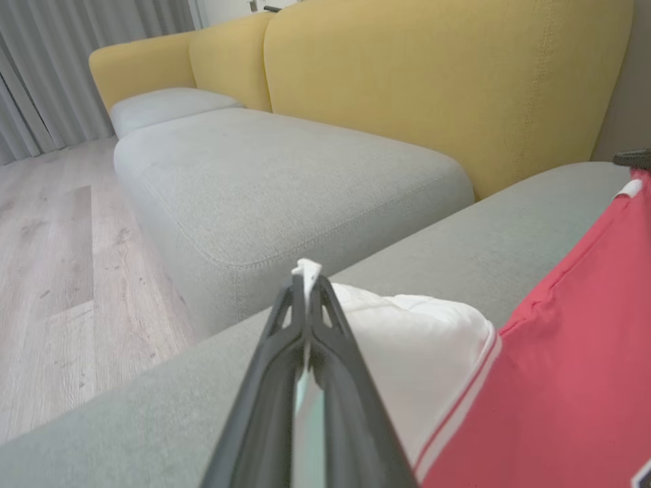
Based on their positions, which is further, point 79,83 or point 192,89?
point 79,83

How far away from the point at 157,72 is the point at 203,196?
213.6cm

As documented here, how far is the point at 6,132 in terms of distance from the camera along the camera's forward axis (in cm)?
245.4

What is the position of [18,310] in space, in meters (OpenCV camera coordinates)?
(-0.931, 0.199, 0.912)

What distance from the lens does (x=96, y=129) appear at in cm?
281.4

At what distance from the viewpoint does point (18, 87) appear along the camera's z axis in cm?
240.5

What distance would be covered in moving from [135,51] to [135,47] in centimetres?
2.8

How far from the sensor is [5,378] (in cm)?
70.2

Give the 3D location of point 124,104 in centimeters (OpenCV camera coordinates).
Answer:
(-121.0, -84.7, 192.7)

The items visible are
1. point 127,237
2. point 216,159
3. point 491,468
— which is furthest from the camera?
point 127,237

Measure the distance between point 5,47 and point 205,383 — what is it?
3.466 m

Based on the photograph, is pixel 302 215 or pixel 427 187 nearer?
pixel 302 215

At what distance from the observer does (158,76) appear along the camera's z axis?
220.7 centimetres

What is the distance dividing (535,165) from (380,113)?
0.395 m

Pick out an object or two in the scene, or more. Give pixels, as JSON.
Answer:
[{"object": "white cloth", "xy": [406, 339]}]

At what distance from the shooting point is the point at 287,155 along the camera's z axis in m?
0.686

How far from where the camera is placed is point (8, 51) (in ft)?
7.515

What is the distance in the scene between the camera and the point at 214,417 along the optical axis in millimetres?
218
